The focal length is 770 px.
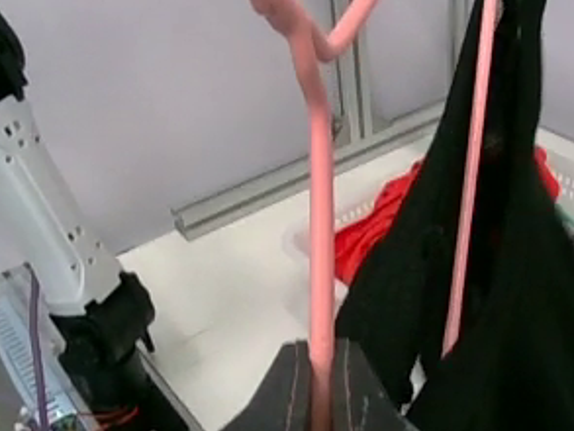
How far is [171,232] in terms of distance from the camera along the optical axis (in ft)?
3.512

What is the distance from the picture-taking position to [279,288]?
0.928 m

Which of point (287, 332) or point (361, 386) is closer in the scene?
point (361, 386)

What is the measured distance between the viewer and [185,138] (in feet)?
3.465

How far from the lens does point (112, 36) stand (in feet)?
3.091

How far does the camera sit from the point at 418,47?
125.5cm

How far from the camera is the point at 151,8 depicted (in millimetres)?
952

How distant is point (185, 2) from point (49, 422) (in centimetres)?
52.4

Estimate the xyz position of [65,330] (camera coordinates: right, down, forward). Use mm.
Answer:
(-206, 108, 719)

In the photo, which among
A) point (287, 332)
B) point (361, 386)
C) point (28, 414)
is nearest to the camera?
point (361, 386)

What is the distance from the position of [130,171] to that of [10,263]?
194mm

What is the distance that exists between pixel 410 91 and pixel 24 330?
0.721 metres

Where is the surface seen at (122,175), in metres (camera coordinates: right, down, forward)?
(-0.216, -0.051, 1.026)

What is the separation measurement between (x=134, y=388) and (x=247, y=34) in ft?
1.659

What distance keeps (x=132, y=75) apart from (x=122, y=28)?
0.059 meters

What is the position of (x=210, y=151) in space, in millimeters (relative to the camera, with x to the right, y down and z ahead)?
(-106, -88, 1087)

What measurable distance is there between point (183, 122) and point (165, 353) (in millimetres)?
336

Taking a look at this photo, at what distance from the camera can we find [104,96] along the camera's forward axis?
38.11 inches

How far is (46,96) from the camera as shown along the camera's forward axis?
923mm

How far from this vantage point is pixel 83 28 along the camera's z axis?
0.918 m

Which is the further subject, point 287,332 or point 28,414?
point 287,332

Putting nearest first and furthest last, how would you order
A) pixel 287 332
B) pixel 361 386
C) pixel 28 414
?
pixel 361 386 < pixel 28 414 < pixel 287 332
